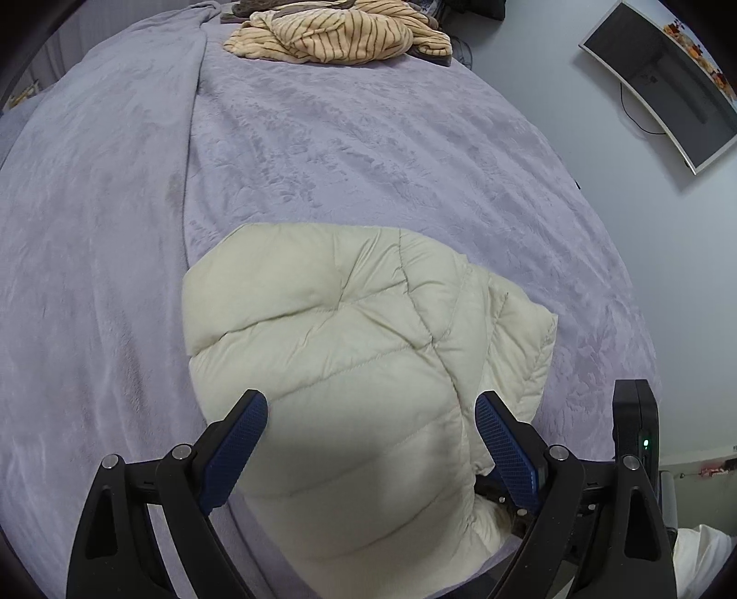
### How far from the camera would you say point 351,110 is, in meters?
About 0.358 m.

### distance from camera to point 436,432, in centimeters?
About 13.8 cm.

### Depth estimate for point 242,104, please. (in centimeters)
About 31.0 cm.

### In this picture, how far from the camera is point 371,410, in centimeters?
About 13.0 cm.

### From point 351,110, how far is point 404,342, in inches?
About 15.6 in.

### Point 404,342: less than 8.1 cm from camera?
No.

